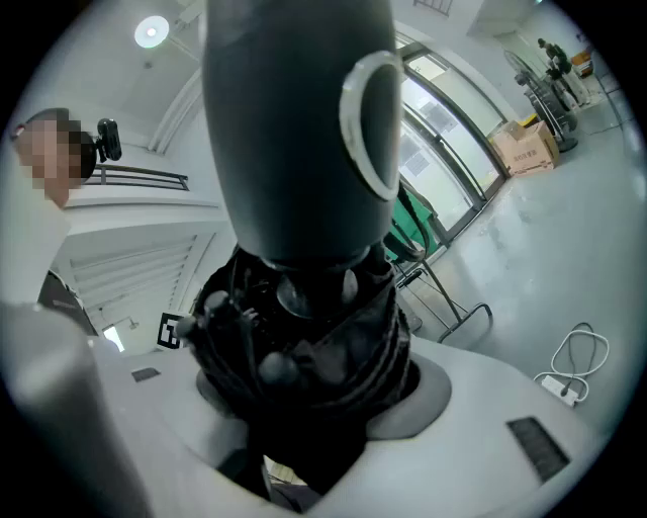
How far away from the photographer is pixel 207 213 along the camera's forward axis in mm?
1738

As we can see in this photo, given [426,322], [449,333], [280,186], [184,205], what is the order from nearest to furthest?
[280,186] → [449,333] → [426,322] → [184,205]

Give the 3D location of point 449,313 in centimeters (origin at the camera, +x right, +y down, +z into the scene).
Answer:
(111.5, 50.3, 108.9)

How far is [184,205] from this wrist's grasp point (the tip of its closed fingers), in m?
2.296

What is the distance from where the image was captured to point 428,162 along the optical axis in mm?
1640

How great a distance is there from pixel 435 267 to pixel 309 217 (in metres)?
2.181

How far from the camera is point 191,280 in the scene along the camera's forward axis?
236.7cm

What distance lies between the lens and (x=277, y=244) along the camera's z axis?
7.1cm

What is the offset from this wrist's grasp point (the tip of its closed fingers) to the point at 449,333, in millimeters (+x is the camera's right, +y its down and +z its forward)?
(809, 439, 648)

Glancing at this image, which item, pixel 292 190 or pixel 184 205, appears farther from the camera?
pixel 184 205

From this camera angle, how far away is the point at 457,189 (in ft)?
5.363

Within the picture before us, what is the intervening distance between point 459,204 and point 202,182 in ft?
12.661

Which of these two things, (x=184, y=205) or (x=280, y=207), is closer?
(x=280, y=207)

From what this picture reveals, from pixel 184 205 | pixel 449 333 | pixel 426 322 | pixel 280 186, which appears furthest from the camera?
pixel 184 205

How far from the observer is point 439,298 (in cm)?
130.2

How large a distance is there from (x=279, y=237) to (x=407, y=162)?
233.2 cm

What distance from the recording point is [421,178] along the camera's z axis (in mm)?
1701

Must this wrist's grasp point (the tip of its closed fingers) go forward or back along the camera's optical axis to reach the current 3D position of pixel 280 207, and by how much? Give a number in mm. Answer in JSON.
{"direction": "back", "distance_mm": 47}

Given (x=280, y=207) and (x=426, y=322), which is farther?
(x=426, y=322)

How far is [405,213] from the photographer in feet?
2.765

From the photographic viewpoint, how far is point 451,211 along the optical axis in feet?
5.617

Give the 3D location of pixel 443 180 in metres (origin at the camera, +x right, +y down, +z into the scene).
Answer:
(1.632, -1.040, 1.650)

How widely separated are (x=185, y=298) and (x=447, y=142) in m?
5.367

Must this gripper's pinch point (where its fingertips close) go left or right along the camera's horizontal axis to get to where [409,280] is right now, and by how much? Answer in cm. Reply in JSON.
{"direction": "right", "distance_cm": 99.4}

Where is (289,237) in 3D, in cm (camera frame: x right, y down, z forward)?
(-1.6, -0.9, 6.8)

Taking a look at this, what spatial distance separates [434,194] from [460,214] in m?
0.507

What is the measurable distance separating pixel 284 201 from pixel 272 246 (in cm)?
2.4
